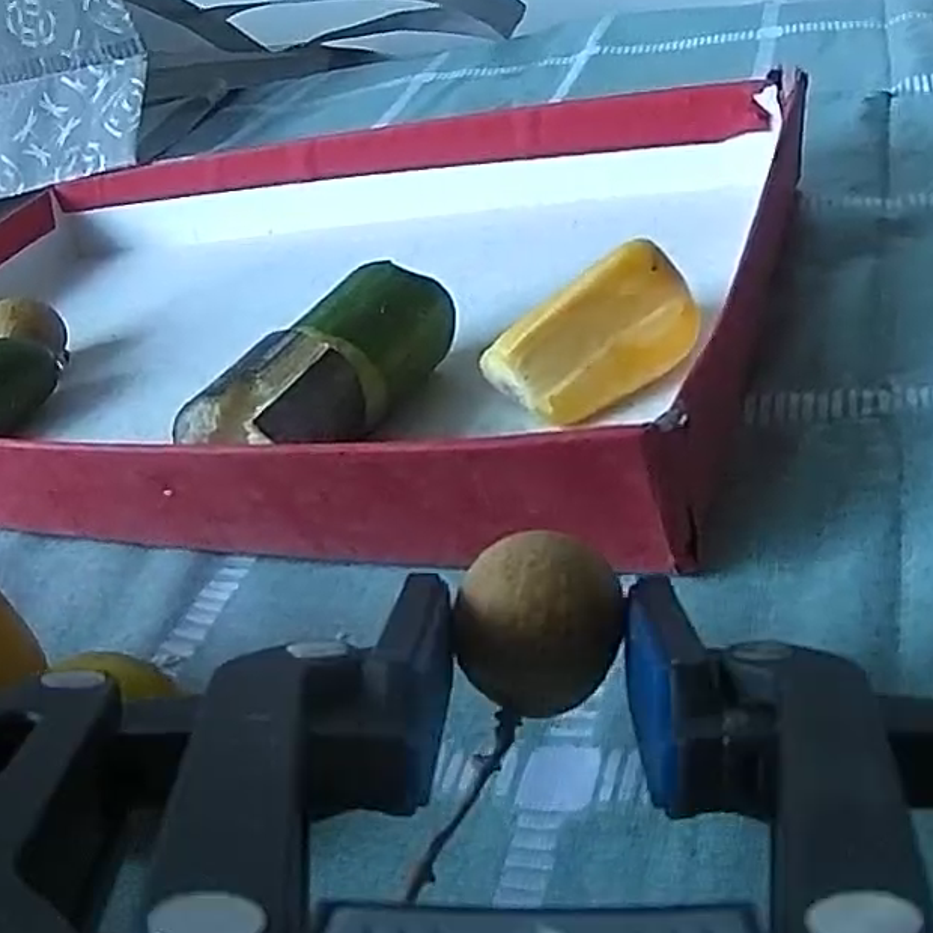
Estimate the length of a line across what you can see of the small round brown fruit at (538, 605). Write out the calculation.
Physical span ≈ 2.2 cm
Opposite edges: (538, 531), (538, 718)
Apparent span = 718 - 531 = 187 px
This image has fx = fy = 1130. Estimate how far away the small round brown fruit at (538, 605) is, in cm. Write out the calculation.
Distance = focal length * physical span / apparent span = 1130 * 2.2 / 187 = 13.3 cm
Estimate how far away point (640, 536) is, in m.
0.20
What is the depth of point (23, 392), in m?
0.32
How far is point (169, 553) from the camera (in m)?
0.26
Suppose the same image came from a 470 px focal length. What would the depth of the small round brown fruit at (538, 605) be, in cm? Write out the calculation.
Distance = focal length * physical span / apparent span = 470 * 2.2 / 187 = 5.5 cm
